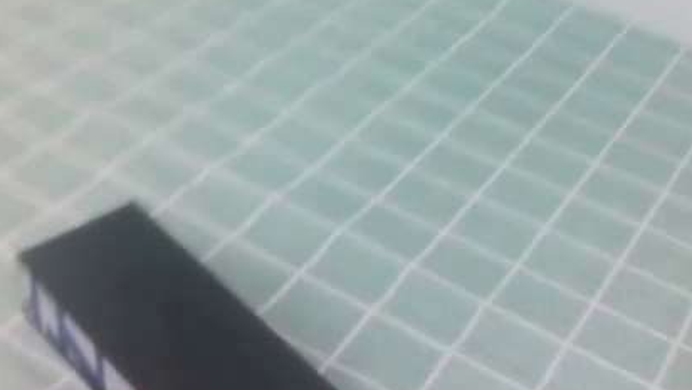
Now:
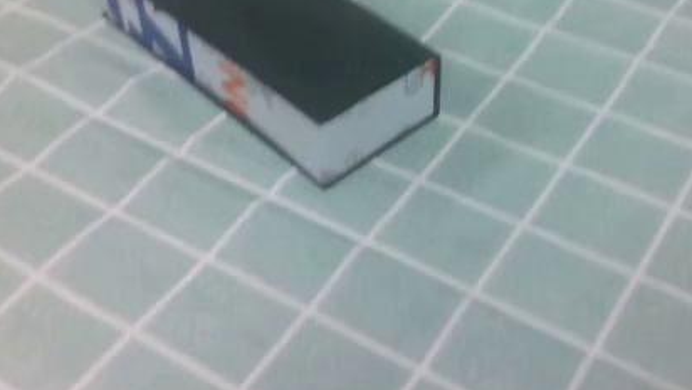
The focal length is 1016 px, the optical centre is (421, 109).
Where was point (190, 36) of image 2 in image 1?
[105, 362]
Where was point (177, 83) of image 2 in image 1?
out of view
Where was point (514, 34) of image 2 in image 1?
[421, 355]
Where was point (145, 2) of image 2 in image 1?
[65, 317]
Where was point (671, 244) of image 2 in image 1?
out of view
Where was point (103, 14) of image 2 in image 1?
[22, 309]
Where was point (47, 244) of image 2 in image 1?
out of view
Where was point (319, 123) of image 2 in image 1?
out of view
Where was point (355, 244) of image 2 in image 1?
out of view
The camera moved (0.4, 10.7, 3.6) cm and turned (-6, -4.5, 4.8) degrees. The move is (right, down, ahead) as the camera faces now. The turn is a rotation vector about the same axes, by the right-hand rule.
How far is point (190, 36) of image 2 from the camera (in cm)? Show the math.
In image 1: (105, 362)
Lens distortion: small
Without the rotation = (105, 362) rotated by (6, 4.5, -4.8) degrees = (213, 269)
Shift in y = 269 − 36 = 233 px
Pixels from centre = 269 − 109 = 160 px
Depth = (focal length × move down − pixels from centre × move ahead) / shift = (1016 × 10.7 − 160 × 3.6) / 233 = (10871.2 − 576) / 233 = 10295.2 / 233 = 44.2 cm
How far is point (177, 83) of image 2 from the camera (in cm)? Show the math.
In image 1: out of view, so can't triangulate
Depth by eye ≈ 47.1 cm
